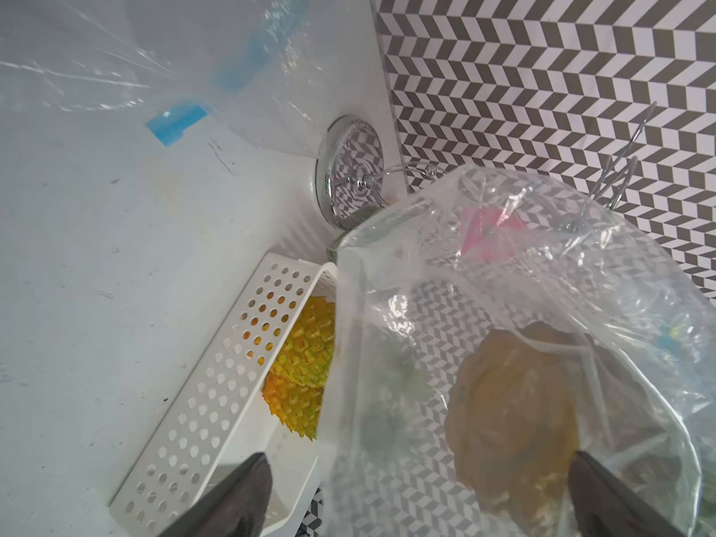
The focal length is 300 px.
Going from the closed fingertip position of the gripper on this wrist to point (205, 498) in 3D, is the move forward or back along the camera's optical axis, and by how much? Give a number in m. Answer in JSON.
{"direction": "back", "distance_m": 0.020}

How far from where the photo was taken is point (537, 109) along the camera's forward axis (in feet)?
1.385

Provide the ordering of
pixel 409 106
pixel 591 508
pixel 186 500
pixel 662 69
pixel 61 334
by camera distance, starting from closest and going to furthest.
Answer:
pixel 591 508 → pixel 61 334 → pixel 186 500 → pixel 662 69 → pixel 409 106

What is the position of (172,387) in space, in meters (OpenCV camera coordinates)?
(-0.183, 0.113, 0.321)

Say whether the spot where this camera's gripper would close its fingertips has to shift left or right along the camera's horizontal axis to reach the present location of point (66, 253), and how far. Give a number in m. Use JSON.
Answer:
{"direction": "left", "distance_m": 0.209}

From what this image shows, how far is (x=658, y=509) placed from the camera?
11.6 centimetres

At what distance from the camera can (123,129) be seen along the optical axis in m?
0.242

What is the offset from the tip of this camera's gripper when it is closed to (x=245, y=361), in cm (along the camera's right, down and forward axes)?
(-12.1, 3.3, 21.9)

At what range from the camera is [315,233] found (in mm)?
460

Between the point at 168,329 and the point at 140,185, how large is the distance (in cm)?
12.5

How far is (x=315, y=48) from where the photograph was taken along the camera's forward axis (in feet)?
1.224

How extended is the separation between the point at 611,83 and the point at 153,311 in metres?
0.568

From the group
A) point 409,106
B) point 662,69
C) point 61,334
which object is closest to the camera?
point 61,334

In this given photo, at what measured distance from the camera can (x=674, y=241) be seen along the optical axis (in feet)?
1.495

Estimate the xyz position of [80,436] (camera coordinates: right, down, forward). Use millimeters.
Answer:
(-221, 128, 268)

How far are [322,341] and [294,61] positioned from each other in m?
0.291

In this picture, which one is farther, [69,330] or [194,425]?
[194,425]

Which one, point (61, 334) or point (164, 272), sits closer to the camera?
point (61, 334)

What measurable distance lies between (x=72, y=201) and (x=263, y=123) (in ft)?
0.576

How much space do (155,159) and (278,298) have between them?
0.496 ft

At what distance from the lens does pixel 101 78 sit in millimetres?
226

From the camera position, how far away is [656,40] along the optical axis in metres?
0.302

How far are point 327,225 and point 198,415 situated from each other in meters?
0.284

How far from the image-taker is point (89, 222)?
0.787ft

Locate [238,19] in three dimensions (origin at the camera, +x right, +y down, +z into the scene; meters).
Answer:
(-0.102, -0.203, 0.288)

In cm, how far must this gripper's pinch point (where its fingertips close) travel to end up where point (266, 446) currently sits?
43.8
